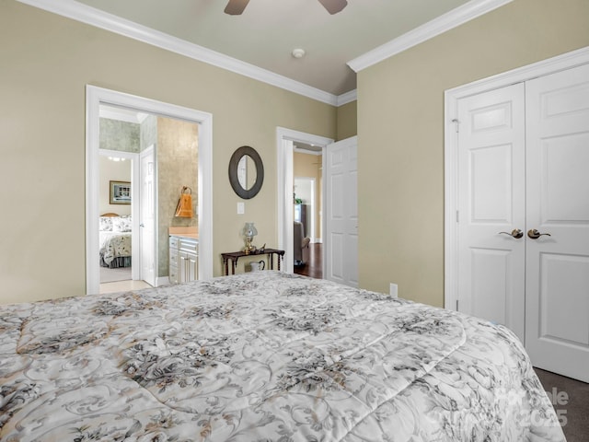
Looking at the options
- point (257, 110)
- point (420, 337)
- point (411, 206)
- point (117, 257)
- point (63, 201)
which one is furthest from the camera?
point (117, 257)

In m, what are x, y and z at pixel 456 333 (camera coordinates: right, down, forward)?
(0.51, 0.36, 0.99)

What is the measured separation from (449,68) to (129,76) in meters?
2.80

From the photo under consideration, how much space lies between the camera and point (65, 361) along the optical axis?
2.59 feet

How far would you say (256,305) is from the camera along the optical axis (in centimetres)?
132

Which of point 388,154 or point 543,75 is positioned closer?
point 543,75

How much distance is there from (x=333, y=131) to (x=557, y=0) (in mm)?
2614

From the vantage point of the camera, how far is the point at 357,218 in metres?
3.77

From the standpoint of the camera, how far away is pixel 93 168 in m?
2.57

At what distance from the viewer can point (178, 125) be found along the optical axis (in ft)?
15.5

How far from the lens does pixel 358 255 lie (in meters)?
3.54

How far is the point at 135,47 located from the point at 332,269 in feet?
11.0

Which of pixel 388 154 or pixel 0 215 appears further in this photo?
pixel 388 154

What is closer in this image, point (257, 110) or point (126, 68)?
point (126, 68)

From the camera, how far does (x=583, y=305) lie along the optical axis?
207cm

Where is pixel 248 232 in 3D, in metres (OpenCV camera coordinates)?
(-0.51, 0.13, 3.50)

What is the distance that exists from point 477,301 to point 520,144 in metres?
1.26

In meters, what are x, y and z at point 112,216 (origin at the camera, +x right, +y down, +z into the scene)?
(-4.37, -0.10, 7.54)

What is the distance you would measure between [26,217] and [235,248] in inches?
70.4

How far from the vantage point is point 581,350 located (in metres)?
2.07

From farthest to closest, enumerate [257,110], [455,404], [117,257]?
[117,257], [257,110], [455,404]

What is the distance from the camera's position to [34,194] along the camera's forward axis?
2340 millimetres

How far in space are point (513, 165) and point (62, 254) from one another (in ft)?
11.5
